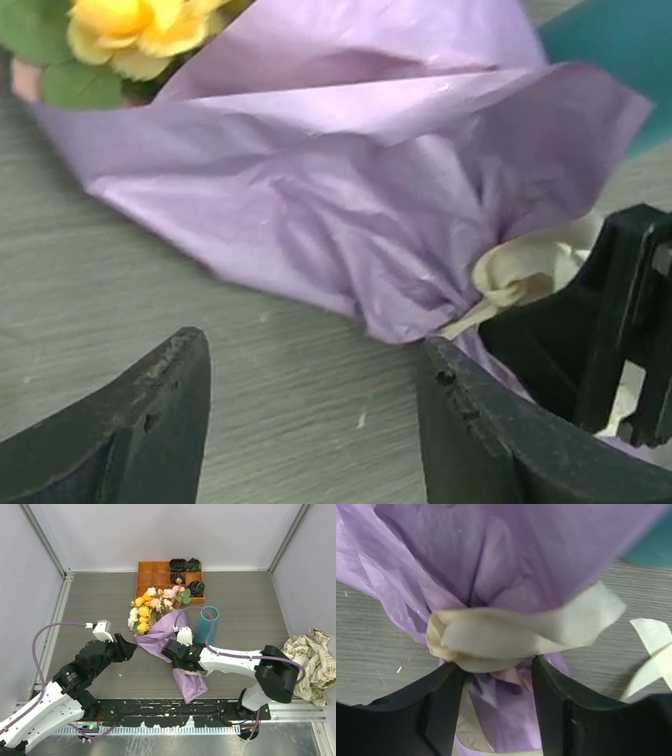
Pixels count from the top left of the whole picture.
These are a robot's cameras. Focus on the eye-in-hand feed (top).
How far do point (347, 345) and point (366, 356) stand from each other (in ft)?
0.039

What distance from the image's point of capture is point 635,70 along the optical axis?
14.28 inches

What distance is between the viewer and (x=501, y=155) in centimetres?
32.6

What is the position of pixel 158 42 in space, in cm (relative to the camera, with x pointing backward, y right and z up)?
(-27.8, -6.9, 8.2)

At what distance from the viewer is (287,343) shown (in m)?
0.342

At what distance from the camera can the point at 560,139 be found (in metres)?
0.307

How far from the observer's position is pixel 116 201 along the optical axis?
294mm

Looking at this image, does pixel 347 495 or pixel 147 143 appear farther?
pixel 347 495

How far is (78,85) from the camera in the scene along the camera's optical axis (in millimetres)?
290

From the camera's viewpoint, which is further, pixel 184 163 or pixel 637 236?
pixel 184 163

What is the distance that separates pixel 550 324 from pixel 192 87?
0.576ft

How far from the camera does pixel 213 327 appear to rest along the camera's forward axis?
0.325m

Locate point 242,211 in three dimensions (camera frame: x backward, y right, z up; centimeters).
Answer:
(-32.0, -4.2, 1.8)

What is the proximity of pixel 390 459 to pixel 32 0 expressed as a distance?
0.264m

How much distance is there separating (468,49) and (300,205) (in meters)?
0.100

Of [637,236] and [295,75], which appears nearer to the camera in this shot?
[637,236]

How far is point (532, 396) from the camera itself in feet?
0.997
